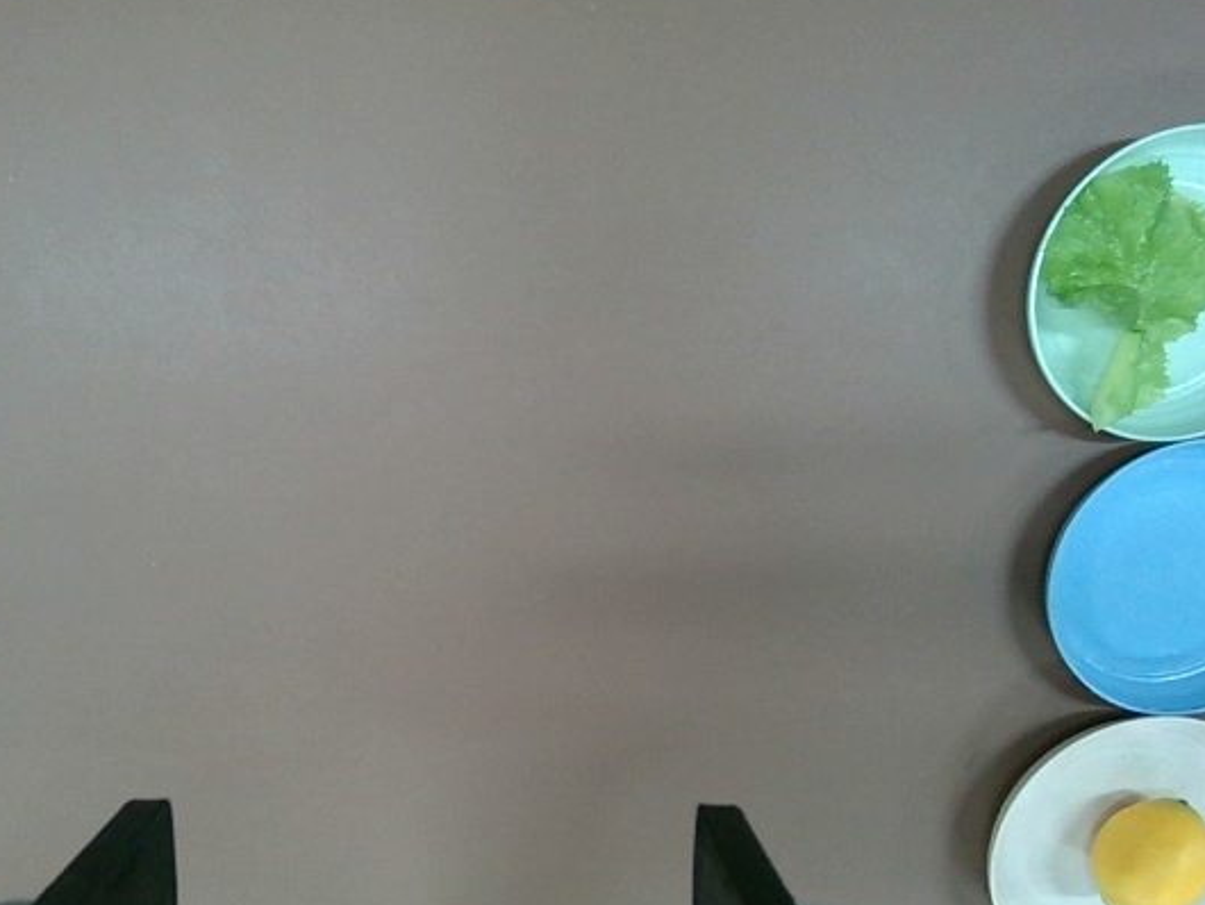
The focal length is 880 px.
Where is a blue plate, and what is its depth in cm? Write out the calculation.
Position in the image: (1131, 555)
Edge pixels: (1127, 465), (1127, 708)
Size in the image = 708 - 465 = 243 px
Physical size ≈ 17.8 cm
Distance = focal length · physical size / size in the image = 880 · 17.8 / 243 = 64.5 cm
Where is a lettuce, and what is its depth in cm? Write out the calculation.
Position in the image: (1126, 255)
Edge pixels: (1102, 175), (1168, 369)
Size in the image = √((1168 - 1102)² + (369 - 175)²) = 205 px
Physical size ≈ 13.6 cm
Distance = focal length · physical size / size in the image = 880 · 13.6 / 205 = 58.4 cm
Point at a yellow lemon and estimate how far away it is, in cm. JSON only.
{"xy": [1151, 847], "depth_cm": 62.5}
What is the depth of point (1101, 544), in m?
0.61
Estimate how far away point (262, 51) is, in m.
0.56
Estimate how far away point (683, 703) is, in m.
0.65
